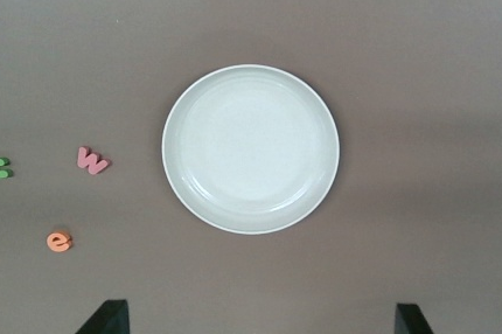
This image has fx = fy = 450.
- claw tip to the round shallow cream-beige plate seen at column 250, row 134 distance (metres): 0.37
